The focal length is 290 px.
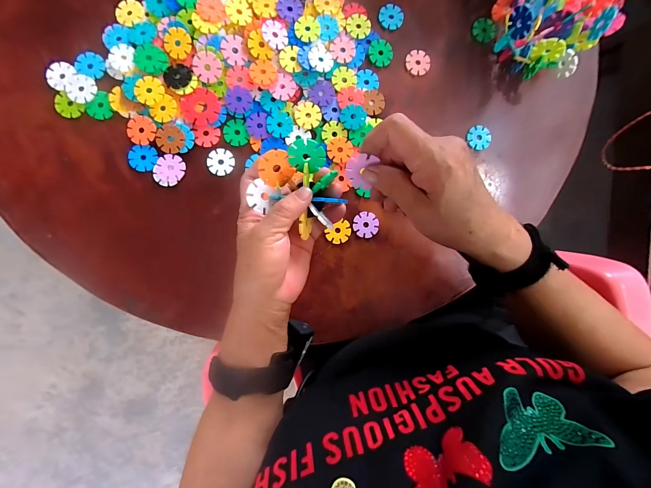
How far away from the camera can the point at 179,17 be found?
0.329m

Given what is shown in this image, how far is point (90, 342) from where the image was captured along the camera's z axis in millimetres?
818

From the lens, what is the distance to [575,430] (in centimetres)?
16.5

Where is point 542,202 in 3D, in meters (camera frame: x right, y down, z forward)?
(0.285, -0.055, 0.378)

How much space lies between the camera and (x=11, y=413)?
2.609ft

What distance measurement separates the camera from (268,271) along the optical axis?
23.0 cm

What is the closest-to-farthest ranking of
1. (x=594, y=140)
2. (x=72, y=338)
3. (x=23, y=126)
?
(x=23, y=126)
(x=594, y=140)
(x=72, y=338)

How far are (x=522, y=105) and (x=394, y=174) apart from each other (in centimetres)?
30.8

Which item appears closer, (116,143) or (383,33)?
(116,143)

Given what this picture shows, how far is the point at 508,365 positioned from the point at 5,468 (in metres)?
1.266

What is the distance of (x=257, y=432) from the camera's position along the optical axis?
9.64 inches

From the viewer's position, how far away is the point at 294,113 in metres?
0.345

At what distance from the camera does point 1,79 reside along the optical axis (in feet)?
1.047

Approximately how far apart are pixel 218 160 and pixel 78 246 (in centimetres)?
18.1

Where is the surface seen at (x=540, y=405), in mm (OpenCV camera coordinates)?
(138, 103, 183)

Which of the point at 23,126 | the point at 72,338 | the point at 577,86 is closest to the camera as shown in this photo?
the point at 23,126

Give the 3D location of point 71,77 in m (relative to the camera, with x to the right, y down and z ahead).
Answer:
(-0.288, -0.188, 0.325)

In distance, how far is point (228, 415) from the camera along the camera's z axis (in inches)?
9.54

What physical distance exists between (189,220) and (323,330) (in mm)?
203

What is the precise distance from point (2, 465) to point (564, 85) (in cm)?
149.8

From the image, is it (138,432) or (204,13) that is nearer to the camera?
(204,13)

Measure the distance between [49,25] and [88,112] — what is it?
0.353 ft
